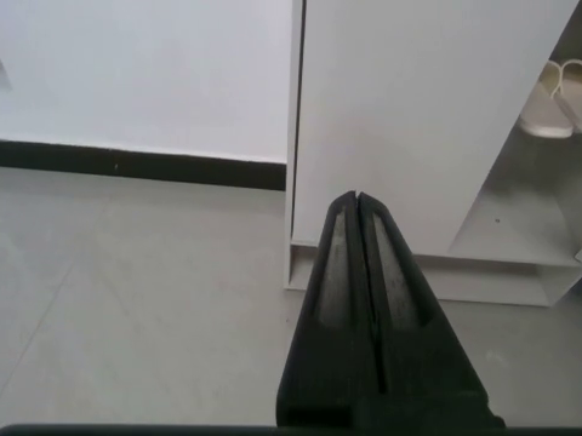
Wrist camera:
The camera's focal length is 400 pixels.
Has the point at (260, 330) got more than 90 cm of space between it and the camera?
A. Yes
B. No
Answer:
B.
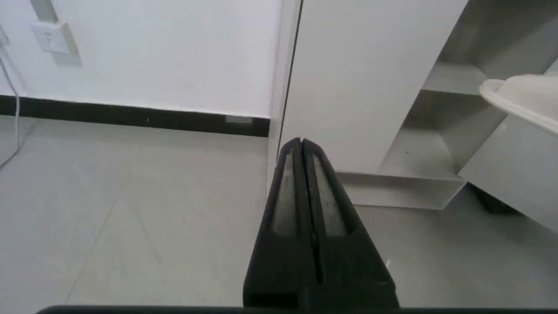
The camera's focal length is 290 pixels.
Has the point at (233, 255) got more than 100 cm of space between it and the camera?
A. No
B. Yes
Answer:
A.
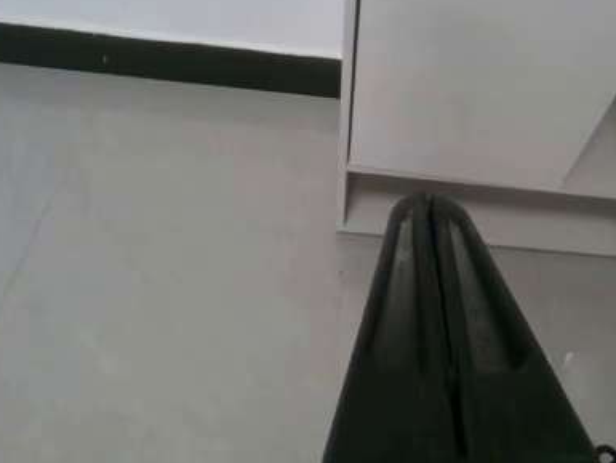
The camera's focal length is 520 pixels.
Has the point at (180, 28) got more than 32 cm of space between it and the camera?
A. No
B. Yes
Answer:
B.
